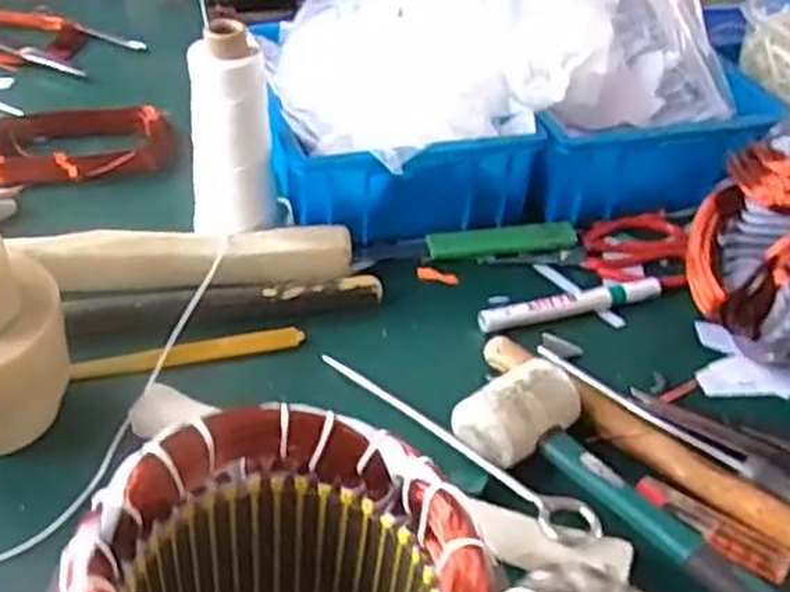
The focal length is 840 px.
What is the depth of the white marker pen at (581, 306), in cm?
61.6
